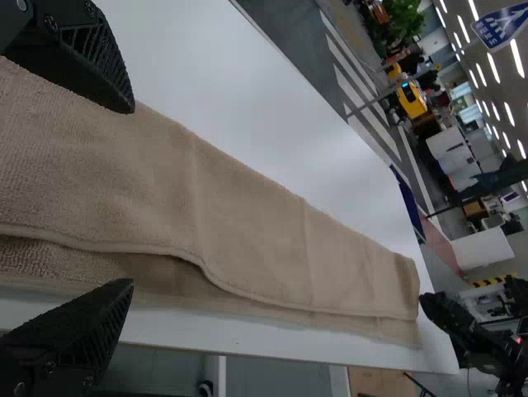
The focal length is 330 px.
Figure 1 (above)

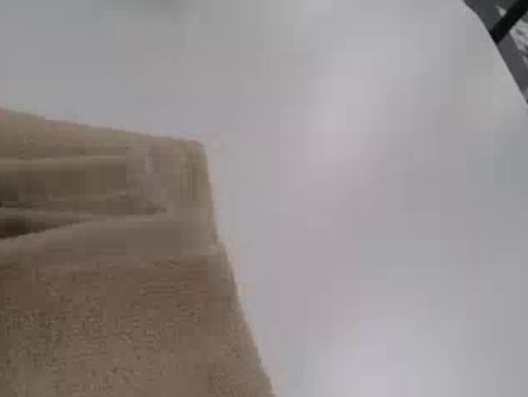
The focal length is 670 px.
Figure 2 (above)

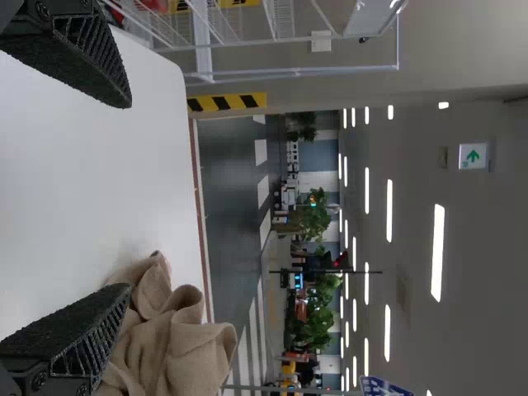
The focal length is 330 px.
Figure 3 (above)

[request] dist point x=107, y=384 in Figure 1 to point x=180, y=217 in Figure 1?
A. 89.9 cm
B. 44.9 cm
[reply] A
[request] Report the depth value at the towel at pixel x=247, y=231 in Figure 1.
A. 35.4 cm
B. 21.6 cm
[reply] A
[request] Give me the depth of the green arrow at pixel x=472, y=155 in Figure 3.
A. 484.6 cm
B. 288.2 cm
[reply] B
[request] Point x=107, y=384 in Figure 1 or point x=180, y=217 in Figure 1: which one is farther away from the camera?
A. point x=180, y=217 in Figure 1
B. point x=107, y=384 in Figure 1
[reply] B
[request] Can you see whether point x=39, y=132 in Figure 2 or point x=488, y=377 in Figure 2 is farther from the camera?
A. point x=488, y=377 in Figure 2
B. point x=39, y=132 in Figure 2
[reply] A
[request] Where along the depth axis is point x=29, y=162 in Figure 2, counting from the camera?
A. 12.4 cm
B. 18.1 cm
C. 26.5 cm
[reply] C
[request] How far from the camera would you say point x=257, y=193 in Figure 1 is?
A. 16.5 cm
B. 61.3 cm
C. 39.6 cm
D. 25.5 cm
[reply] C
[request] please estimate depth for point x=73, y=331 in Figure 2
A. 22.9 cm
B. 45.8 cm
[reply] A
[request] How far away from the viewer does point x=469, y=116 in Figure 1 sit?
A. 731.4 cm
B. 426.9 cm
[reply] A
